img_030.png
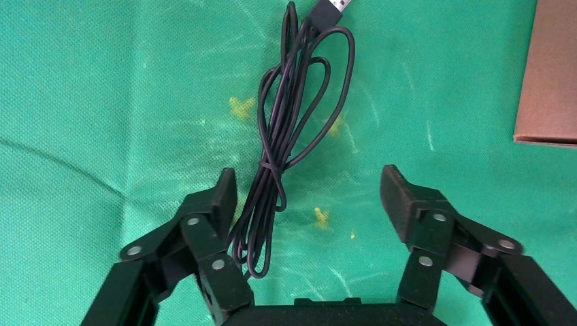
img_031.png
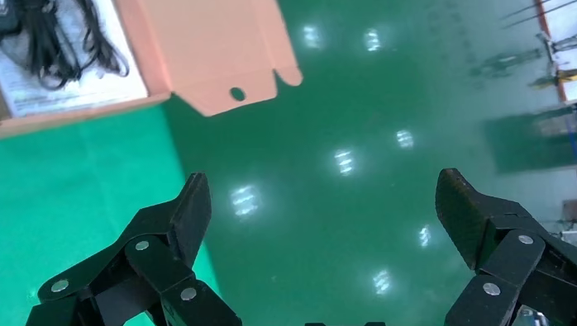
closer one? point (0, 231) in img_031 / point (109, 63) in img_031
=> Point (0, 231) in img_031 is nearer the lens.
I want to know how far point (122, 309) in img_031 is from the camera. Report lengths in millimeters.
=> Estimated at 99 millimetres.
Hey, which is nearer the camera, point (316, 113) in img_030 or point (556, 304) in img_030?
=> Point (556, 304) in img_030 is nearer.
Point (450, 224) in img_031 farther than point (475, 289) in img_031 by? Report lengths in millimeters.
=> Roughly 57 millimetres.
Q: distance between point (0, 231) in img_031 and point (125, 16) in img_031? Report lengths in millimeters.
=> ~287 millimetres
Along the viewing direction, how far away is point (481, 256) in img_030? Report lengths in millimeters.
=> Maybe 99 millimetres.
